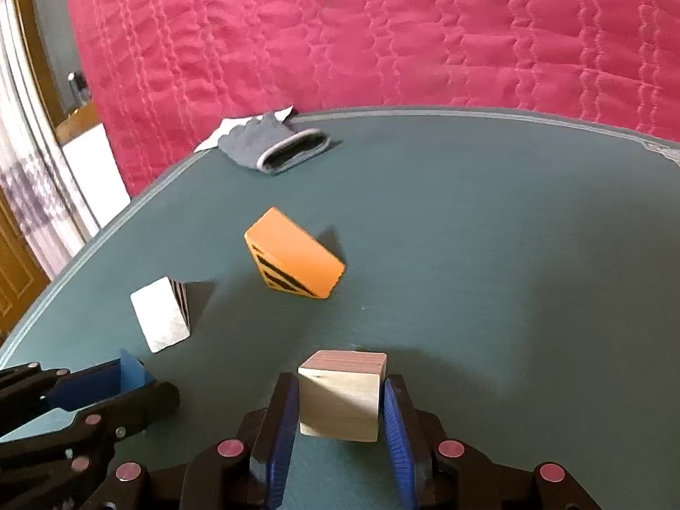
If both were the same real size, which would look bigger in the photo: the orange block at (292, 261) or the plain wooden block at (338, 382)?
The plain wooden block.

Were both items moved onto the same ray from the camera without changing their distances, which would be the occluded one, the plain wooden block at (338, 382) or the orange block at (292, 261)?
The orange block.

